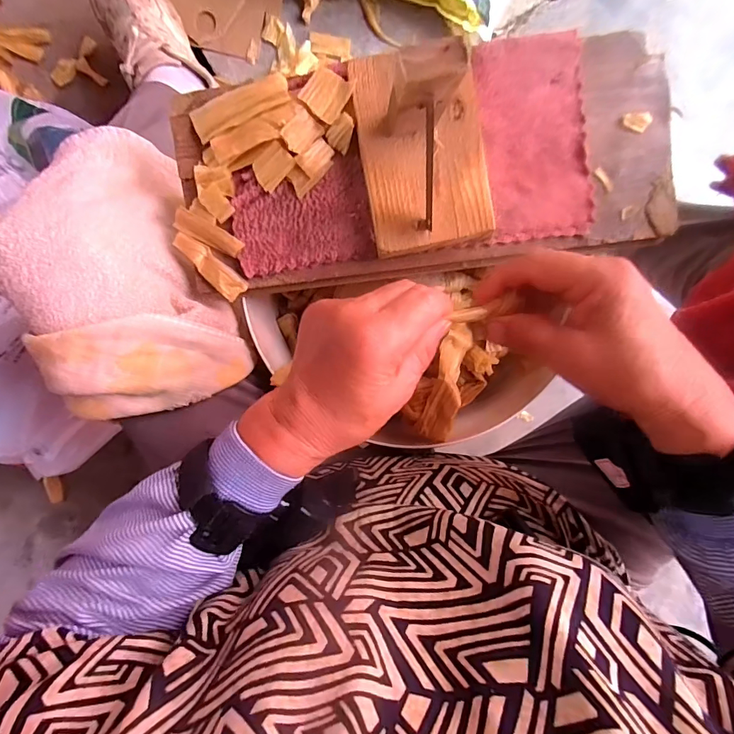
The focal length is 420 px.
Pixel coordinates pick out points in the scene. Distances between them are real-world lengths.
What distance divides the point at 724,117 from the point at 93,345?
2.830ft

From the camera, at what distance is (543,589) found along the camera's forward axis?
21.3cm

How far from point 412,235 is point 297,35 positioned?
1.637ft

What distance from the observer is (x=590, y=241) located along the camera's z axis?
0.34 meters

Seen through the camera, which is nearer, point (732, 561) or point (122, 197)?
point (732, 561)

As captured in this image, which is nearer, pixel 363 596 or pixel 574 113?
pixel 363 596

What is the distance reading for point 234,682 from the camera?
0.630 ft

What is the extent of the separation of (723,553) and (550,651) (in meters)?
0.12

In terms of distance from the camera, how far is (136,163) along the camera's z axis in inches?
15.07

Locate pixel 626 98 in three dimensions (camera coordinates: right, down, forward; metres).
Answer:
(0.200, -0.207, 0.327)

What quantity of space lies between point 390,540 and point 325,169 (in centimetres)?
27.8

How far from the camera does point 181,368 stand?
0.33 meters

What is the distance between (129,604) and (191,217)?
0.27m

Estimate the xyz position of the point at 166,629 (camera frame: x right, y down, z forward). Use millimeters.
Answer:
(-118, 155, 250)

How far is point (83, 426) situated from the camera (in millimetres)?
530

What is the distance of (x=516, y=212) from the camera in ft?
1.10

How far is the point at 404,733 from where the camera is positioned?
173 millimetres

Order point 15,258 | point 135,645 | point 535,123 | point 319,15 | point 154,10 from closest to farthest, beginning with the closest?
point 135,645 → point 15,258 → point 535,123 → point 154,10 → point 319,15

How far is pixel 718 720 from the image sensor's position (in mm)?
184

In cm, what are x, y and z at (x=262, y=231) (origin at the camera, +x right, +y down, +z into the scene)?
(-8.4, -10.9, 34.1)

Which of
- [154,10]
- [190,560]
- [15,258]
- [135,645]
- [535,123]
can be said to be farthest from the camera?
[154,10]

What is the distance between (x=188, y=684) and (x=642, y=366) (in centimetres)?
27.0
